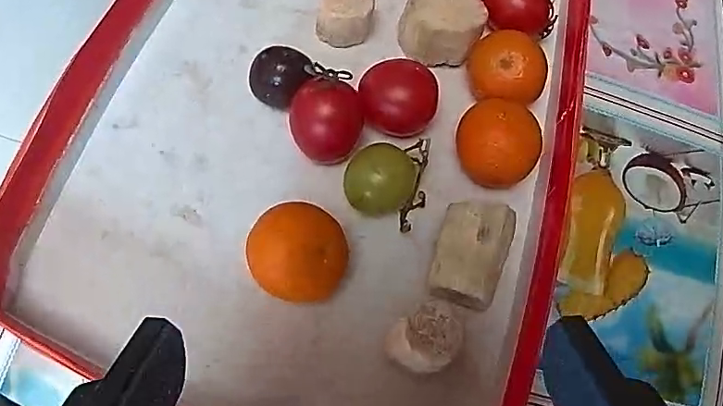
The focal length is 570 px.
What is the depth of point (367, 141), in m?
0.236
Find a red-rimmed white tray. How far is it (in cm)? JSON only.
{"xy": [130, 197], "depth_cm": 22.0}
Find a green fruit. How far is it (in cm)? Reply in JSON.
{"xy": [382, 172], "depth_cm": 20.9}
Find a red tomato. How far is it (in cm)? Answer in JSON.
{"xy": [398, 89], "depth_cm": 22.2}
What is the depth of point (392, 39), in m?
0.263
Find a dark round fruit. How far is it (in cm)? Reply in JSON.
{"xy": [275, 76], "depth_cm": 22.5}
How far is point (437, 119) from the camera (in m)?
0.244
